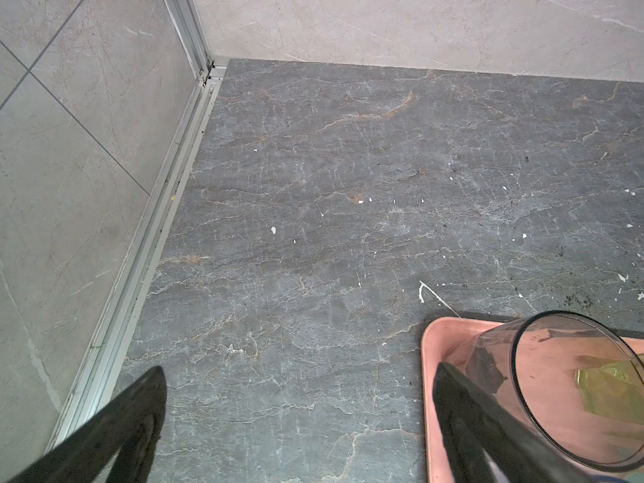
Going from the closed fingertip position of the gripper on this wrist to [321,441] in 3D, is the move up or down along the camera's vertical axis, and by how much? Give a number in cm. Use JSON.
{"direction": "down", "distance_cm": 14.7}

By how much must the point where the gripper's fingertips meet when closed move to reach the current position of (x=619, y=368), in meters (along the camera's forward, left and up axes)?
(0.105, -0.205, -0.031)

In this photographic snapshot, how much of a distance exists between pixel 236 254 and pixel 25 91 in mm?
261

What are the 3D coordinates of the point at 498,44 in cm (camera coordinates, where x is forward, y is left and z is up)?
(47.2, -29.6, 31.3)

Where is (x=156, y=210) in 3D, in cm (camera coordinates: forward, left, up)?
(42.3, 27.3, 4.8)

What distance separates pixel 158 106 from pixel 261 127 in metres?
0.18

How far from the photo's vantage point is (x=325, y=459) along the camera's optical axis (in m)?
0.28

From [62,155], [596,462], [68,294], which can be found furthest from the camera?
[68,294]

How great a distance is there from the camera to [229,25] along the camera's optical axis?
0.47 metres

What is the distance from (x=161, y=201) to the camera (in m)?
0.43

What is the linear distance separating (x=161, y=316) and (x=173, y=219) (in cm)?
12.8

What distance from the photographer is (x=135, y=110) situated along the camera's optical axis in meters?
0.38

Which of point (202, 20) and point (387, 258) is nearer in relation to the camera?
point (387, 258)

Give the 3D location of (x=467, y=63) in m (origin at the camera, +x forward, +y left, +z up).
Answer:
(0.497, -0.258, 0.300)

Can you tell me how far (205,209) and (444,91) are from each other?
435 millimetres

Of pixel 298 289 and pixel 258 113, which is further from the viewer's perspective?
pixel 258 113

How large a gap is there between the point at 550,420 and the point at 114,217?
528mm

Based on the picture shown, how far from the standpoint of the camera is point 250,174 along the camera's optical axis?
40.5 cm

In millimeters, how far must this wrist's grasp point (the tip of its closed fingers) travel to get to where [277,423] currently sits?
243

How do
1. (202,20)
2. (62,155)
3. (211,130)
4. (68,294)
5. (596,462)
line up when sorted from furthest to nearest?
(202,20) → (211,130) → (68,294) → (62,155) → (596,462)

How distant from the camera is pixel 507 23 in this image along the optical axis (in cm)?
44.5

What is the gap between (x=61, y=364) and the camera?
31.9 cm

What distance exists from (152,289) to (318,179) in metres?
0.27

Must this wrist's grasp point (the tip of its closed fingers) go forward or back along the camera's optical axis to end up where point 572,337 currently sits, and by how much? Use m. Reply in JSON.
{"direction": "forward", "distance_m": 0.123}

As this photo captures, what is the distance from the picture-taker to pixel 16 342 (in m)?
0.26

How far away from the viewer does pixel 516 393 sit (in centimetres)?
18.4

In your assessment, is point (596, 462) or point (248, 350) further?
point (248, 350)
